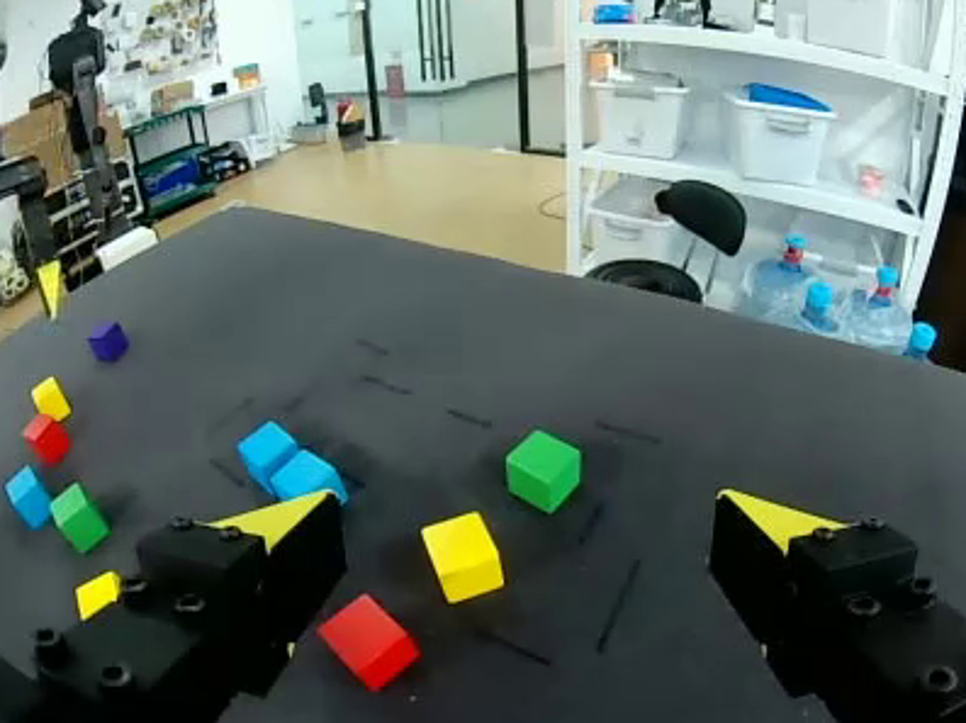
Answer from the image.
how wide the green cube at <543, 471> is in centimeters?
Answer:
4.4 centimetres
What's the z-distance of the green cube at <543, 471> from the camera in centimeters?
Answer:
26.4 centimetres
